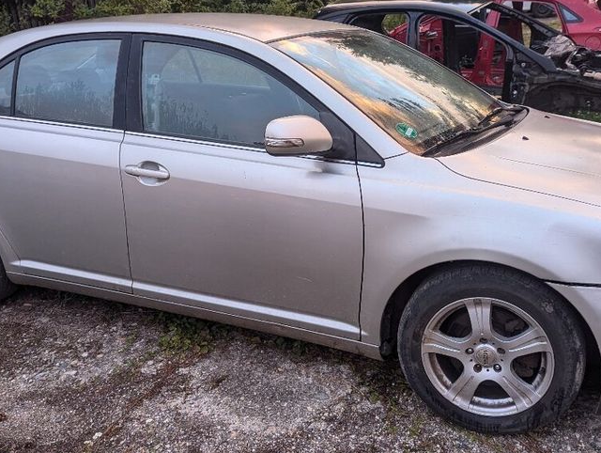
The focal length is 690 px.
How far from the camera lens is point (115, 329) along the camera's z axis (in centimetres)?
374

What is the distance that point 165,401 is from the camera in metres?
3.09

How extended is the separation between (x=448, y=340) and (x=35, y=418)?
1.80m

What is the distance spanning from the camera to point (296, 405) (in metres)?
3.02

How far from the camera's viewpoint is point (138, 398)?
312cm

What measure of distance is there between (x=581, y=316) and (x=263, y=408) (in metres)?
1.37

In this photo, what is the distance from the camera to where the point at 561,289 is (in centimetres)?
247

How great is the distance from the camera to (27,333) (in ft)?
12.3

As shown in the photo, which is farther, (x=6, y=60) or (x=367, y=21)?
(x=367, y=21)

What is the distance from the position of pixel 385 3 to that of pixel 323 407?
5.13 m

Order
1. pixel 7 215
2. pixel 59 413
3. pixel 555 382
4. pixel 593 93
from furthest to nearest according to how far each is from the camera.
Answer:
pixel 593 93, pixel 7 215, pixel 59 413, pixel 555 382

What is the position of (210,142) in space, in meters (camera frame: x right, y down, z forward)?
(-0.40, -0.38, 3.13)

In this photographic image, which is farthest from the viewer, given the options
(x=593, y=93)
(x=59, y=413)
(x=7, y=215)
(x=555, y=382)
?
(x=593, y=93)

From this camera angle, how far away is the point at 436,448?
8.86 feet

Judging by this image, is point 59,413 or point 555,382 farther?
point 59,413

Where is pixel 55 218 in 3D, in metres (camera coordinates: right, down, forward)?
(-1.23, -0.04, 3.52)

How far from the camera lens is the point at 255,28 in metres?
3.36

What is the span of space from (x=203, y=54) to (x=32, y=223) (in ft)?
4.16

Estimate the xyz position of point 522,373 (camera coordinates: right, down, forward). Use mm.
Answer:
(877, 579, 2716)

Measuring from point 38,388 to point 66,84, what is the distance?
59.2 inches

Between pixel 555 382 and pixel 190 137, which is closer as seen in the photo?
pixel 555 382

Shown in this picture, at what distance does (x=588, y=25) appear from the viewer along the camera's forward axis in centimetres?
817

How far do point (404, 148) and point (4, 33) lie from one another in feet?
24.8
